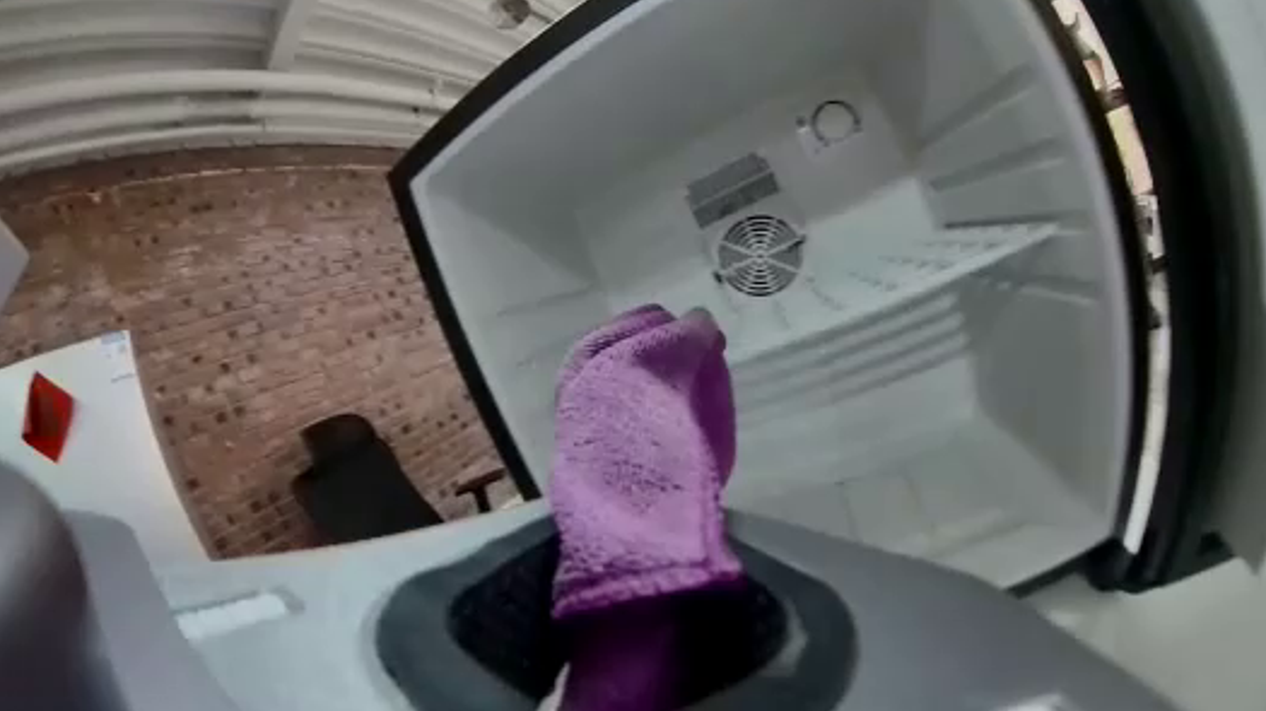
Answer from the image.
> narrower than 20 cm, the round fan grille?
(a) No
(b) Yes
b
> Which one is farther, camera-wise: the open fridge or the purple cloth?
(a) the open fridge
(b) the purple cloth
a
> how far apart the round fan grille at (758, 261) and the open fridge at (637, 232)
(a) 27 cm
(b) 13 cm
b
